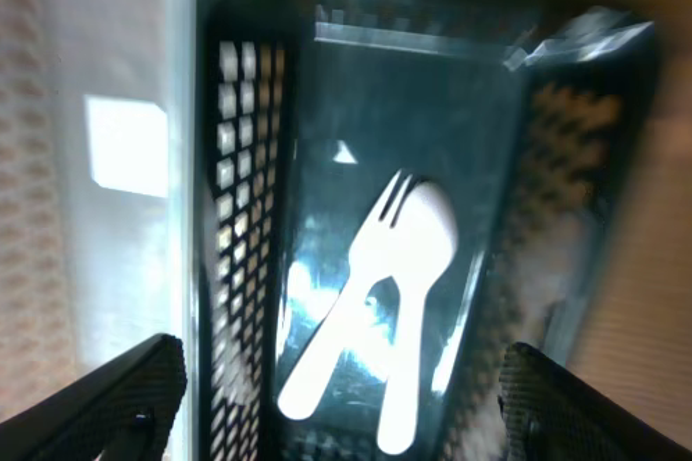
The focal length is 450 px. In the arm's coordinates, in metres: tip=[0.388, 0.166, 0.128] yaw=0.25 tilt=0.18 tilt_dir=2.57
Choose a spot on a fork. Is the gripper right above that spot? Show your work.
Fork: pixel (373, 250)
Spot straight below the gripper: (374, 202)
Gap right in the picture ≈ 0.000 m
Gap up in the picture ≈ -0.025 m
Picture right, in the arm's axes = (cos(yaw), sin(yaw)) = (cos(0.25), sin(0.25)) = (0.969, 0.247)
Picture up, in the arm's axes = (-sin(yaw), cos(yaw)) = (-0.247, 0.969)
Move = gap right · picture right + gap up · picture up = 0.000 · (0.969, 0.247) + (-0.025) · (-0.247, 0.969) = (0.006, -0.024) m
New position = tip + move = (0.388, 0.166) + (0.006, -0.024) = (0.394, 0.142) m
Length of the move = √(0.006² + (-0.024)²) = 0.025 m
Lined up (within 0.02 m)? 0.025 ≥ 0.02, so no
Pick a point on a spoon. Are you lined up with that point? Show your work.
Spoon: pixel (424, 224)
Spot straight below the gripper: (374, 202)
Gap right in the picture ≈ 0.024 m
Gap up in the picture ≈ -0.009 m
Picture right, in the arm's axes = (cos(yaw), sin(yaw)) = (cos(0.25), sin(0.25)) = (0.969, 0.247)
Picture up, in the arm's axes = (-sin(yaw), cos(yaw)) = (-0.247, 0.969)
Move = gap right · picture right + gap up · picture up = 0.024 · (0.969, 0.247) + (-0.009) · (-0.247, 0.969) = (0.025, -0.003) m
New position = tip + move = (0.388, 0.166) + (0.025, -0.003) = (0.413, 0.163) m
Length of the move = √(0.025² + (-0.003)²) = 0.025 m
Lined up (within 0.02 m)? 0.025 ≥ 0.02, so no
